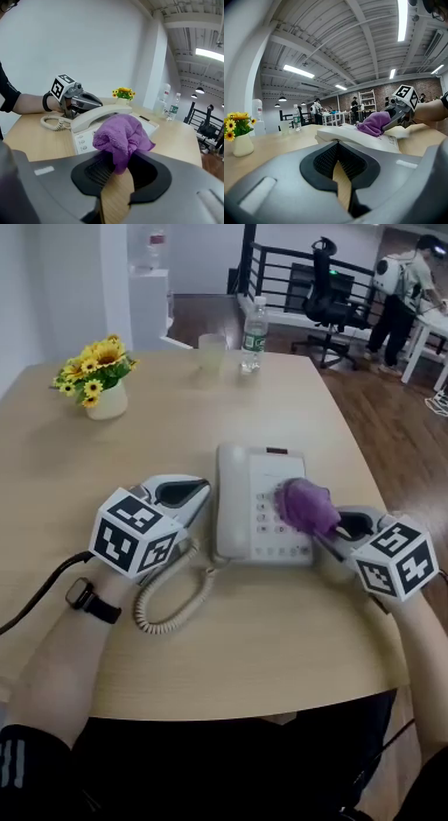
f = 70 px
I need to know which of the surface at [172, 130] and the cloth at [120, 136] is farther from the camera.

surface at [172, 130]

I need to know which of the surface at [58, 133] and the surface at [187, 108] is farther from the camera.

surface at [187, 108]

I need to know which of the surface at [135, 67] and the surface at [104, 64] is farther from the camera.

surface at [135, 67]

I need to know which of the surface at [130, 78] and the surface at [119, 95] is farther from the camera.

surface at [130, 78]

